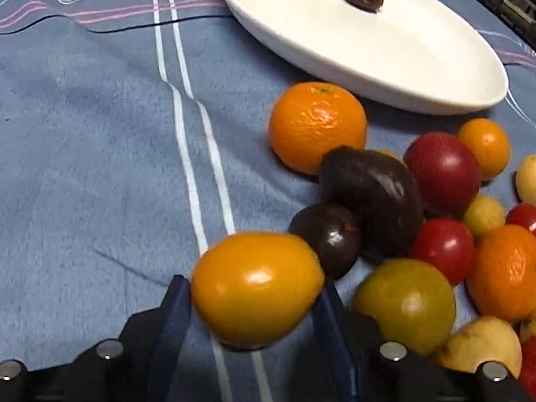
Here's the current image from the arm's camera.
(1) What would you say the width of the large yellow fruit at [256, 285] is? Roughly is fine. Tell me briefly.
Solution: The breadth of the large yellow fruit at [256, 285] is about 0.04 m.
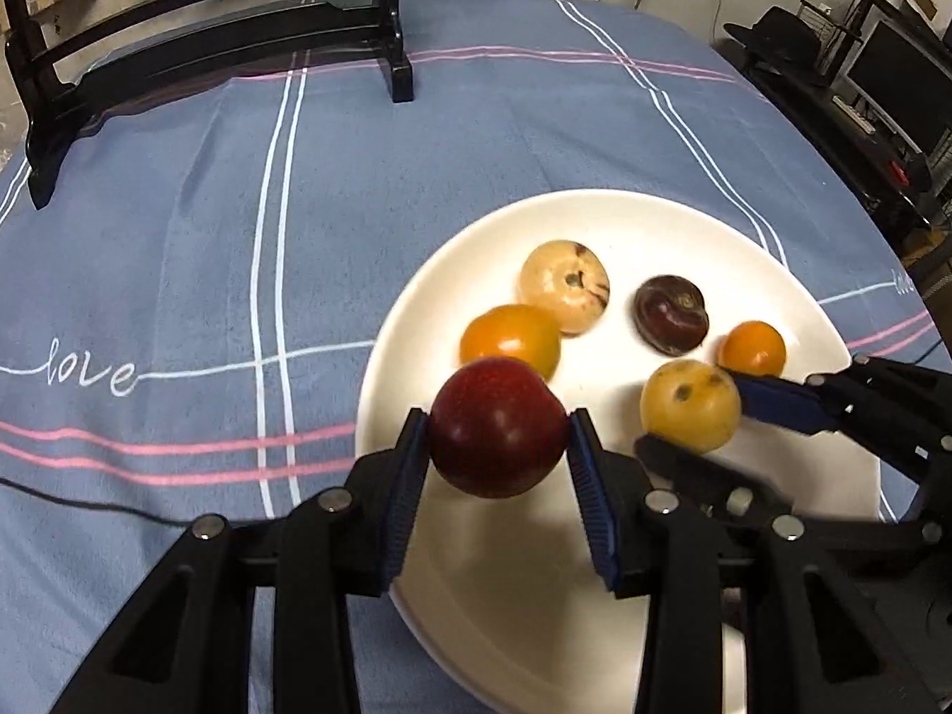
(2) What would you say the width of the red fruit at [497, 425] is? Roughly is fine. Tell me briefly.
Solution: The breadth of the red fruit at [497, 425] is about 0.04 m.
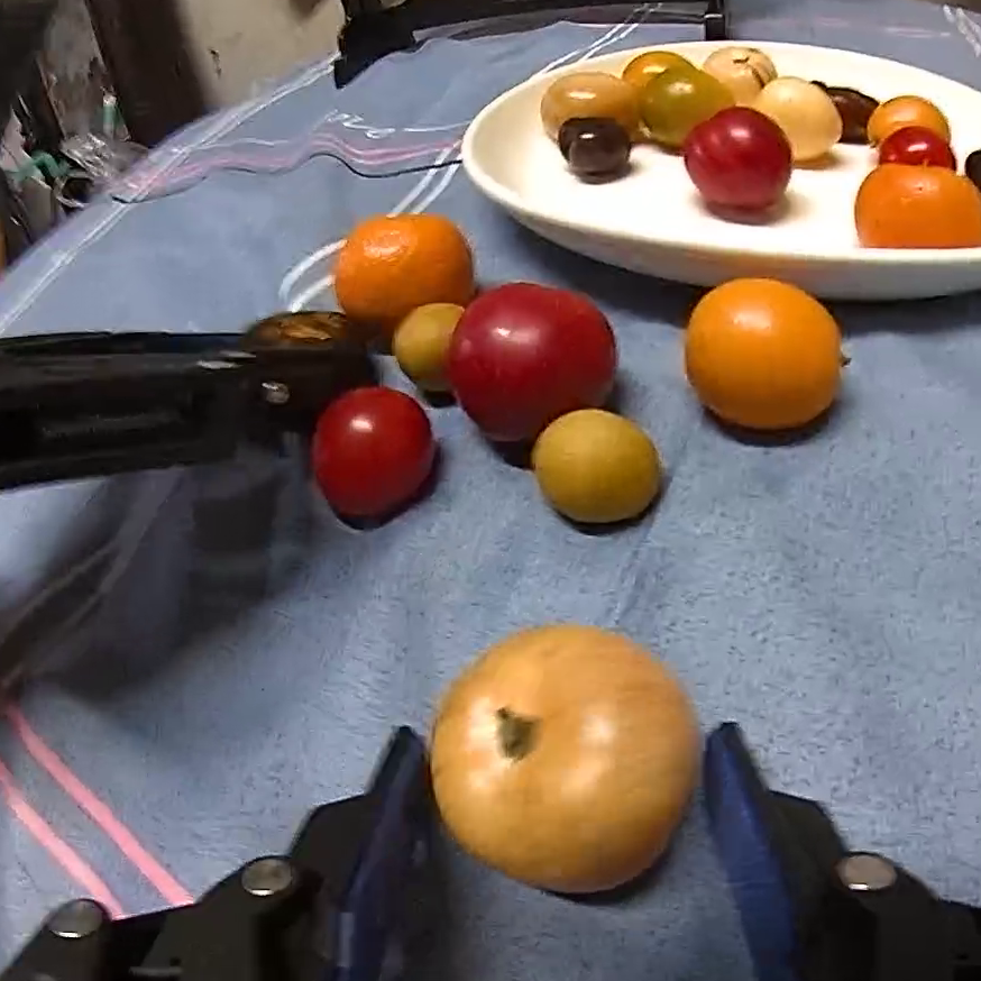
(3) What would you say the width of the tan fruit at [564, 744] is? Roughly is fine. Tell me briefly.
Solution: The breadth of the tan fruit at [564, 744] is about 0.04 m.
